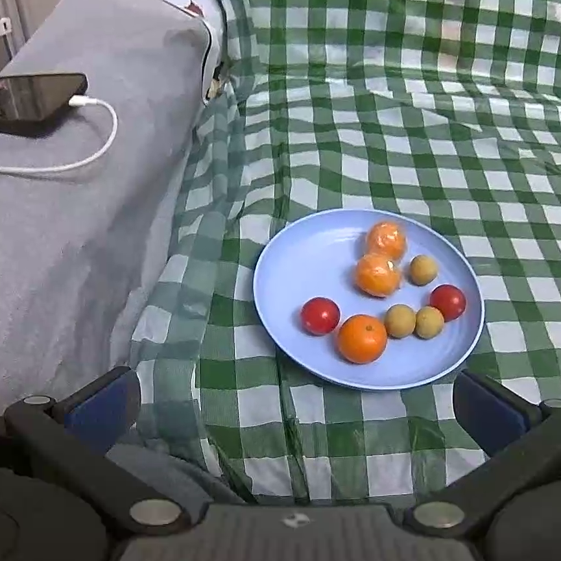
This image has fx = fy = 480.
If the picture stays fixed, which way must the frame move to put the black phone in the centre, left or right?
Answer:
left
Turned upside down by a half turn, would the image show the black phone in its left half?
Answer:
no
